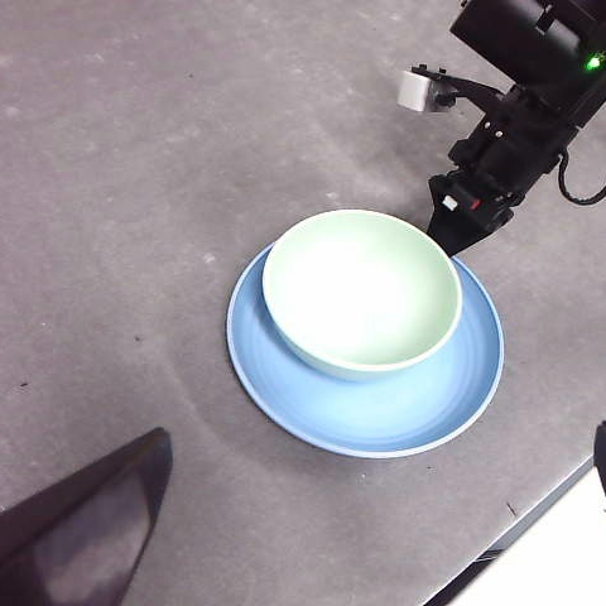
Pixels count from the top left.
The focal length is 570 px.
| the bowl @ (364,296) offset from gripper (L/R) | 1.8 centimeters to the left |
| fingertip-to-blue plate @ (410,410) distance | 27.9 centimeters |
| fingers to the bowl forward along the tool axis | 30.5 centimeters |
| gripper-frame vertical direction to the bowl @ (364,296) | down |
